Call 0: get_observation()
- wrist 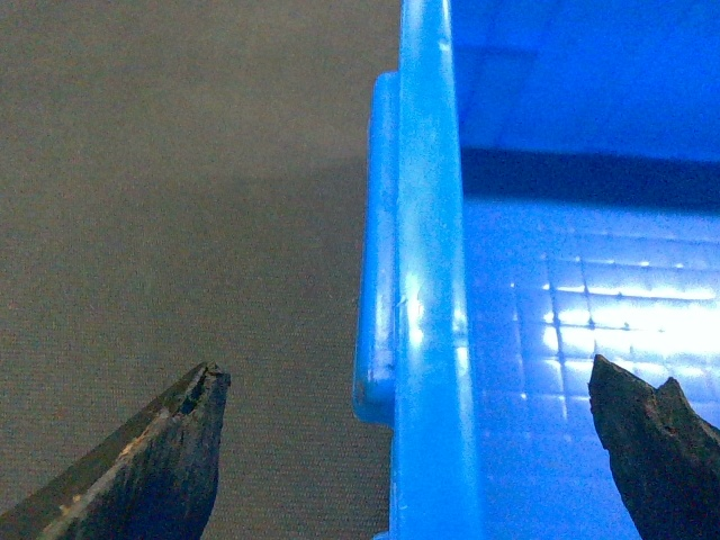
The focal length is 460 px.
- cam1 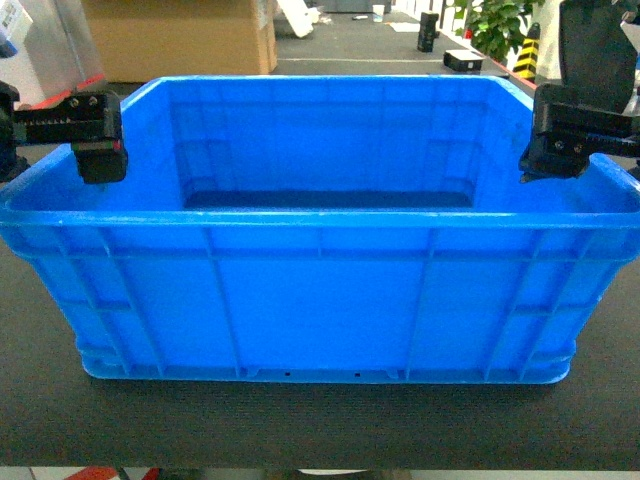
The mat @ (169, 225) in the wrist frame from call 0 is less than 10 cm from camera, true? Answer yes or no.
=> No.
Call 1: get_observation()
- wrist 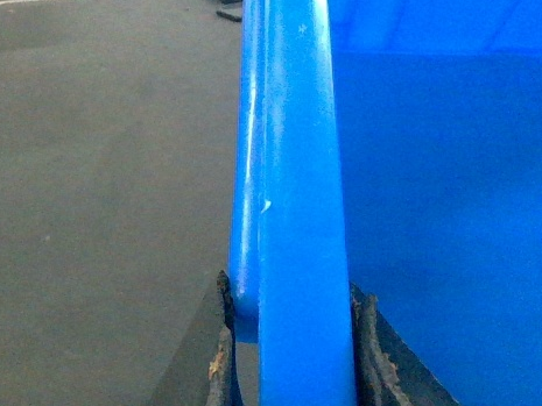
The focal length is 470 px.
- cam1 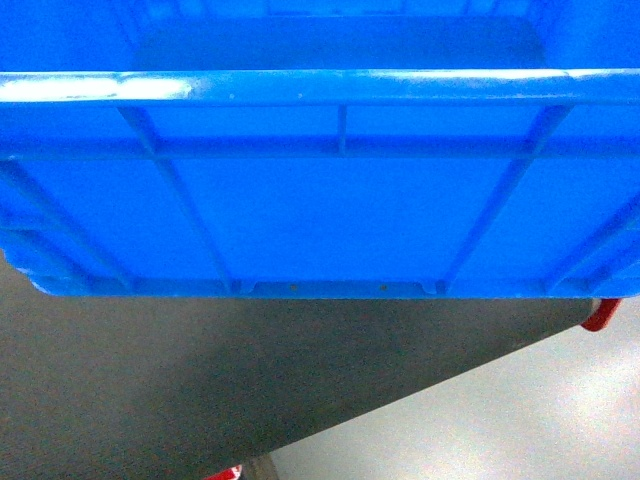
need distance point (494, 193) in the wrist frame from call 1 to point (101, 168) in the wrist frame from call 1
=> 50.9 cm.
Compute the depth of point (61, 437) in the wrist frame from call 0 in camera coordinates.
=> 23.1 cm.
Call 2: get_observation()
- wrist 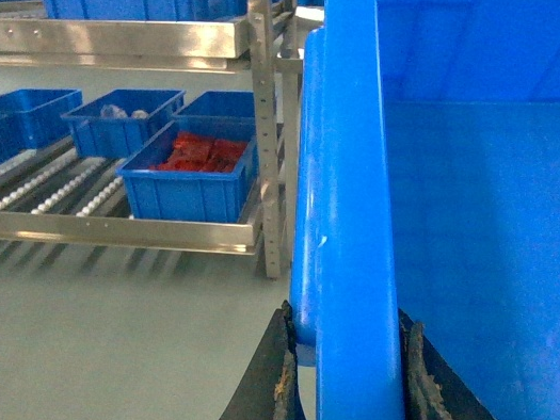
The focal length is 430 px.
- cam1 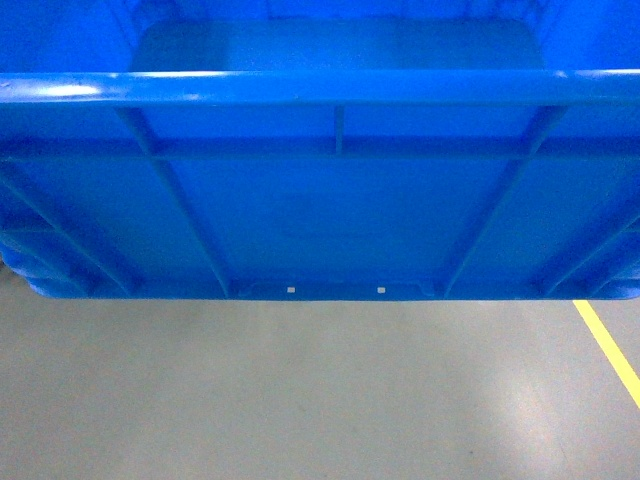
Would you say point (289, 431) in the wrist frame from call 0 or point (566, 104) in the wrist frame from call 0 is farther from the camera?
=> Point (566, 104) in the wrist frame from call 0.
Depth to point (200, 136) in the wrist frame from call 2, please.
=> 150.8 cm.
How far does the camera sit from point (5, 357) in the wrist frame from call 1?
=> 39.9 cm.
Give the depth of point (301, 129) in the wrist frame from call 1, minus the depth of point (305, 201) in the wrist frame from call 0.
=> -21.4 cm.
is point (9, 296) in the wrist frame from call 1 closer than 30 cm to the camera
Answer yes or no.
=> No.
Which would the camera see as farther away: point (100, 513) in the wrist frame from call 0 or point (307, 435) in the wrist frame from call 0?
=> Point (307, 435) in the wrist frame from call 0.
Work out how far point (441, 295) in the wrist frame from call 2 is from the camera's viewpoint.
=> 23.5 cm.
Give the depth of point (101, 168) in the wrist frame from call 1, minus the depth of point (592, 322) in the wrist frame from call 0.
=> 36.5 cm.
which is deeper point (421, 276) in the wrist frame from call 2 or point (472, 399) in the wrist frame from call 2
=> Point (421, 276) in the wrist frame from call 2.
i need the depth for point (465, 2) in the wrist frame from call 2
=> 22.5 cm.
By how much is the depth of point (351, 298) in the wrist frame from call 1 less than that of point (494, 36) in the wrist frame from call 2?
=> 15.9 cm.
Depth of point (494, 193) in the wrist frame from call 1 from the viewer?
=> 27.7 cm.
